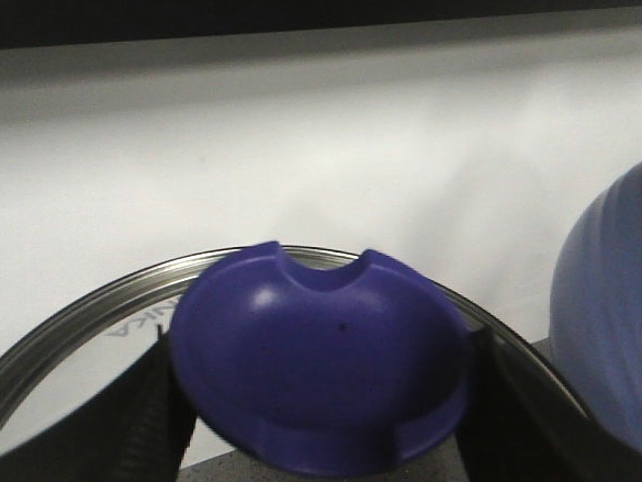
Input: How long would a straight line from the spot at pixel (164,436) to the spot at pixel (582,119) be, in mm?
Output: 391 mm
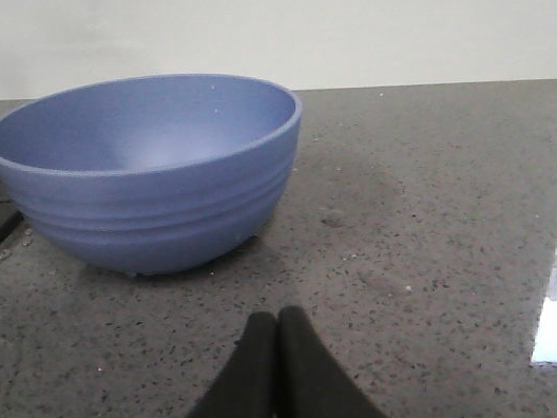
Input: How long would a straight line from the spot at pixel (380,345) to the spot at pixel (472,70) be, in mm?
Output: 427 mm
